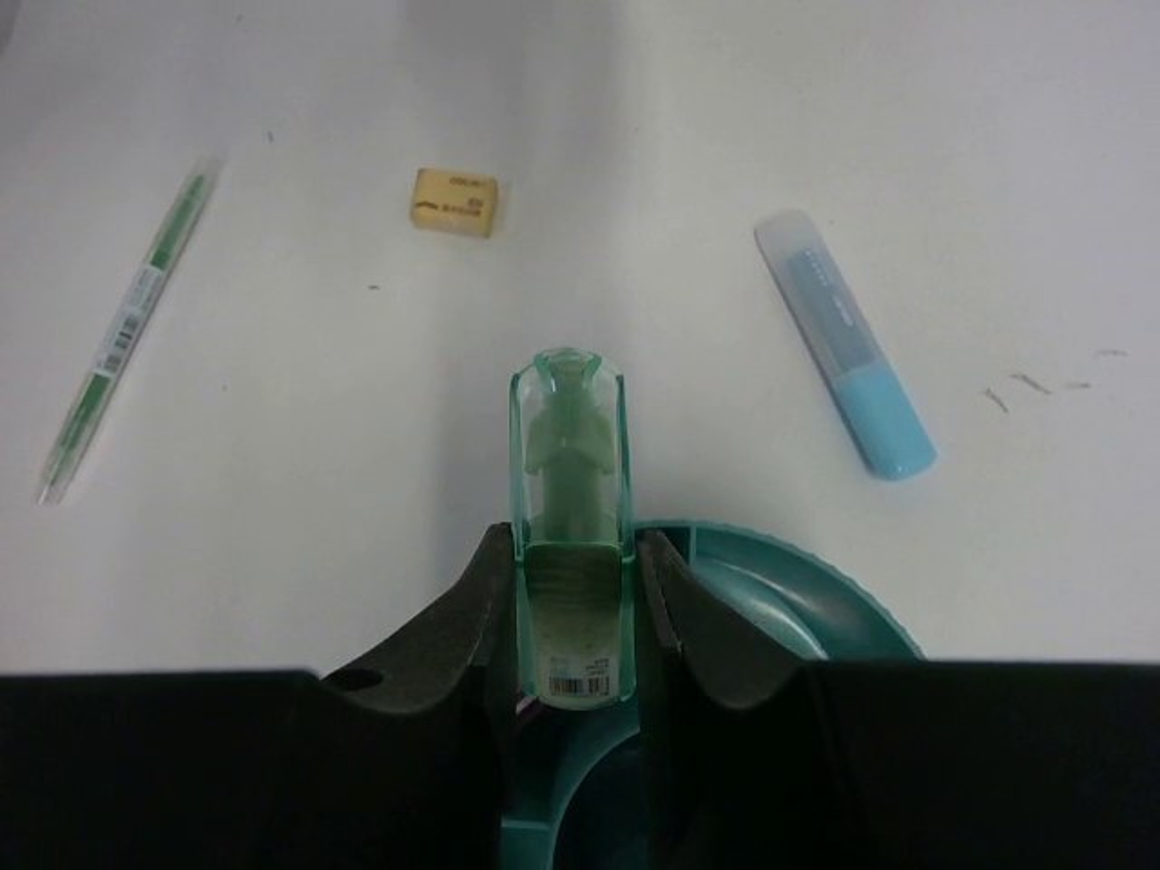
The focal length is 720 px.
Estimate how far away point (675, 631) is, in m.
0.091
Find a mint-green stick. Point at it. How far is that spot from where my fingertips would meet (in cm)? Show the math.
Where the fingertips would meet: at (579, 547), depth ~ 14.9 cm
Mint-green stick: at (102, 379), depth ~ 27.8 cm
Ahead = object depth - fingertip depth = 27.8 - 14.9 = 12.9 cm
Right of the fingertips ~ -19.1 cm
Down from the fingertips ~ -4.7 cm
Distance = sqrt(ahead**2 + right**2 + down**2) = sqrt(12.9**2 + (-19.1)**2 + (-4.7)**2) = 23.5 cm
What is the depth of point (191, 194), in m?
0.298
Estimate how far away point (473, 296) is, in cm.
29.3
